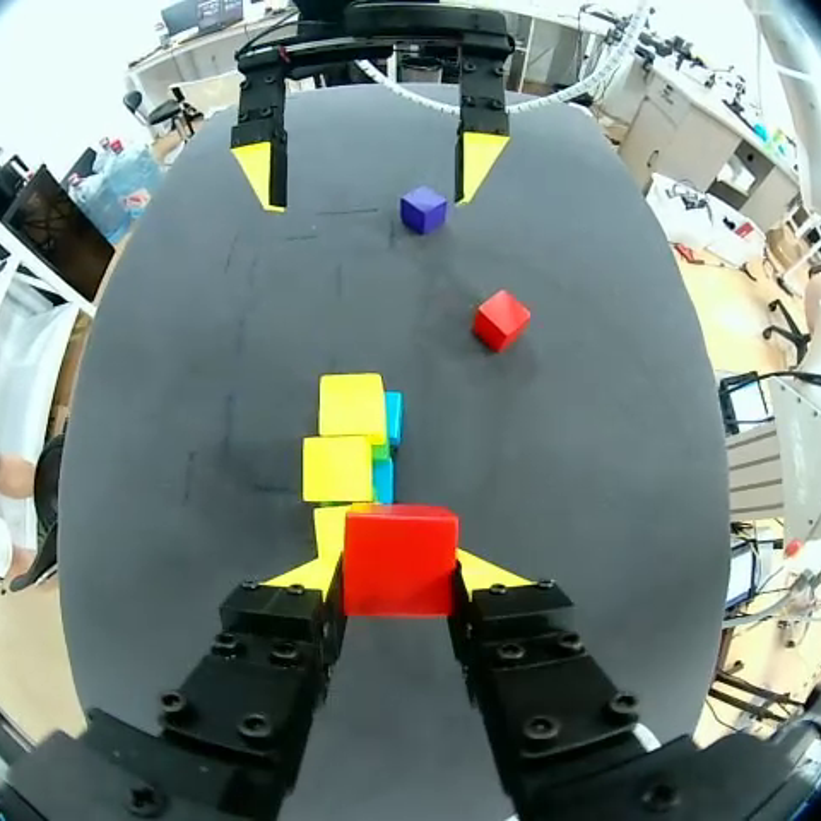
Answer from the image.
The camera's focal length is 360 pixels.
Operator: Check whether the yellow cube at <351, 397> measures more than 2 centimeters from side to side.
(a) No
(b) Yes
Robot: (b) Yes
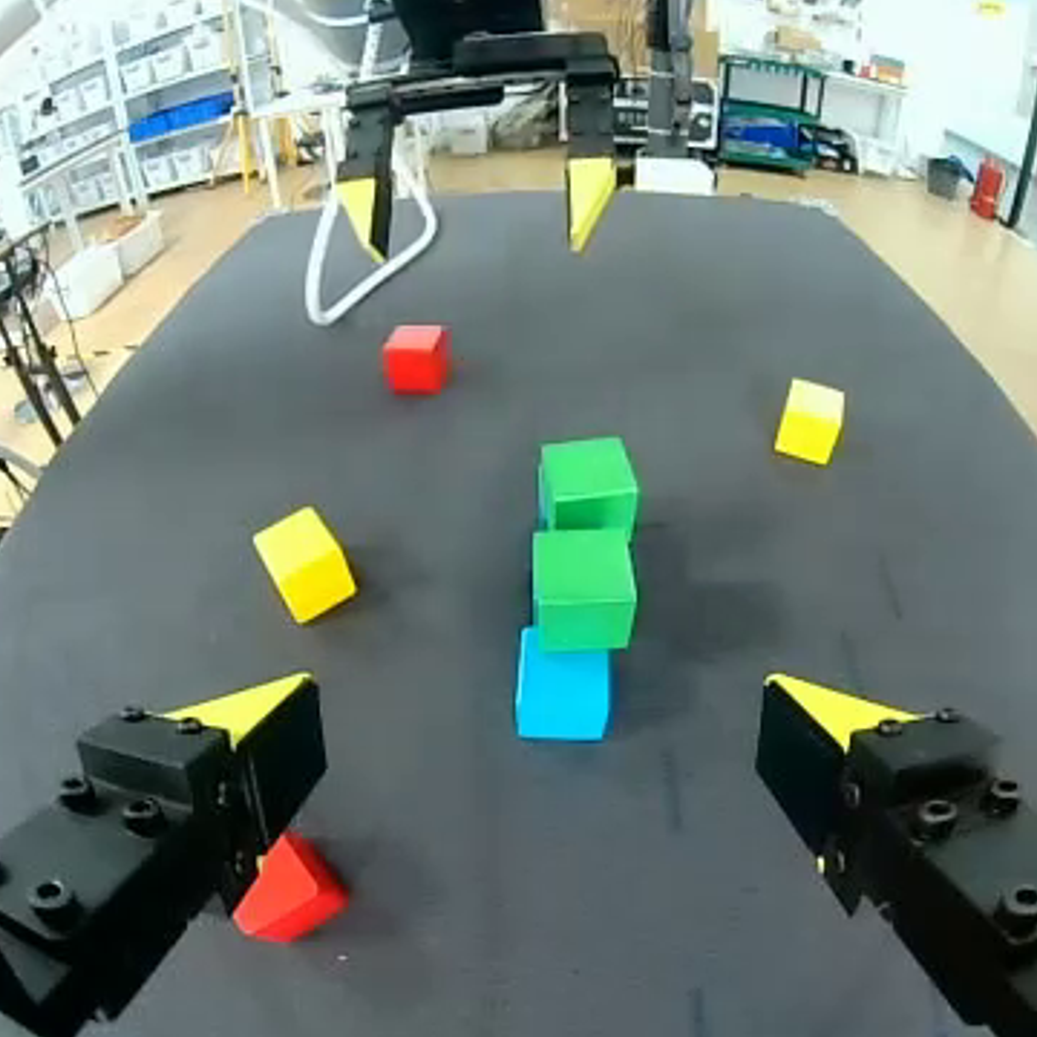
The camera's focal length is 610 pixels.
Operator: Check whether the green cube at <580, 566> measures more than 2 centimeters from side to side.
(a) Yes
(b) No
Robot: (a) Yes
